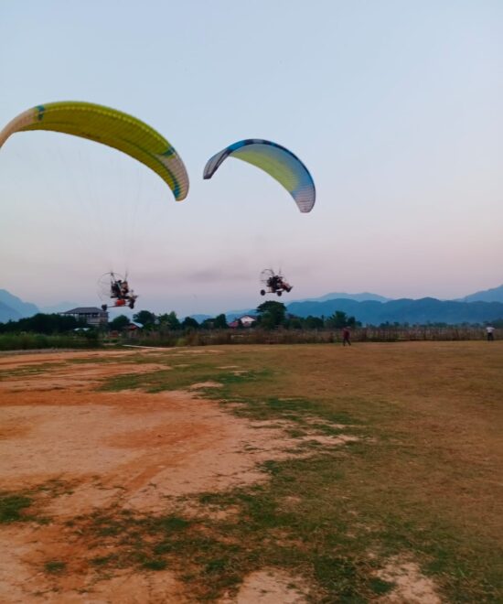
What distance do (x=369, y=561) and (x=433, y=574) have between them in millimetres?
602

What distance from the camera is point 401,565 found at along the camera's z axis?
4648mm

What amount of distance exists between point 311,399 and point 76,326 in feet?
233

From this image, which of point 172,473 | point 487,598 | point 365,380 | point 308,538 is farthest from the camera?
point 365,380

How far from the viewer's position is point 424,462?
314 inches

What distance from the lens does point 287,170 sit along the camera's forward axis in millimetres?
20297

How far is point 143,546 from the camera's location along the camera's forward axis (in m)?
4.88

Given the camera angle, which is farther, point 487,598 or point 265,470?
point 265,470

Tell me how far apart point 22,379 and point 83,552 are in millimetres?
15108

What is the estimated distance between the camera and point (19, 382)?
1700cm

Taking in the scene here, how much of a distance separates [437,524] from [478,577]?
1.11 meters

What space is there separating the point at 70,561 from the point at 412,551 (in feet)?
11.3

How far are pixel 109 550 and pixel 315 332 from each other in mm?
35713

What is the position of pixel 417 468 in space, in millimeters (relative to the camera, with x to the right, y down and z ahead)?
(2694, 2694, 7668)

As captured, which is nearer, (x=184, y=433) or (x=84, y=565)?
(x=84, y=565)

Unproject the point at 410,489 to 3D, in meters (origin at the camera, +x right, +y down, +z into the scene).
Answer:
(2.26, 2.66, 6.72)

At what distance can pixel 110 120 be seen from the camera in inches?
555

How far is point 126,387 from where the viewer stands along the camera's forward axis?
15.7 m

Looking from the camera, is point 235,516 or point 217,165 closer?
point 235,516

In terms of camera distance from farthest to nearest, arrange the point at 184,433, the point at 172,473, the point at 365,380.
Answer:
1. the point at 365,380
2. the point at 184,433
3. the point at 172,473

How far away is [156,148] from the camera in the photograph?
605 inches

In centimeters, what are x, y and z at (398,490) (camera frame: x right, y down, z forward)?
(207, 265, 667)

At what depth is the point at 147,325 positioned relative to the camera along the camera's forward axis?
76.9 m
